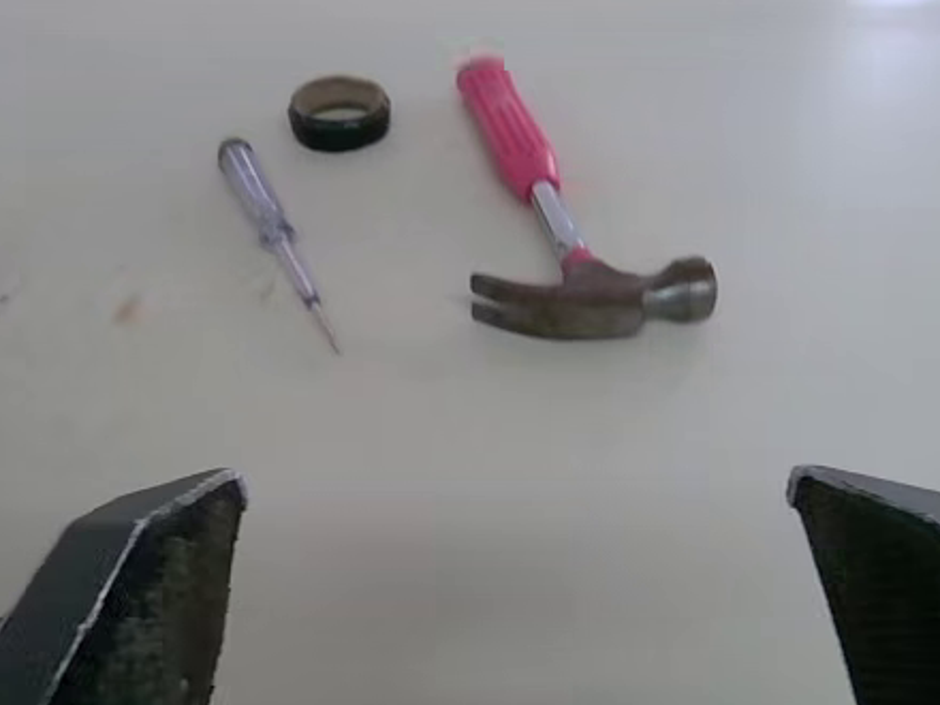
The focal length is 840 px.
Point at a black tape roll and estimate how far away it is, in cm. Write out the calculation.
Pixel: (319, 131)
Endpoints: (289, 113), (389, 113)
Size in pixels = 389 - 289 = 100 px
True size: about 4.0 cm
Depth = focal length * true size / size in pixels = 840 * 4.0 / 100 = 33.6 cm
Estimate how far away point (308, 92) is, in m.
0.345
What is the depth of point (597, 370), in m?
0.237
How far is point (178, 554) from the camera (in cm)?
7.9
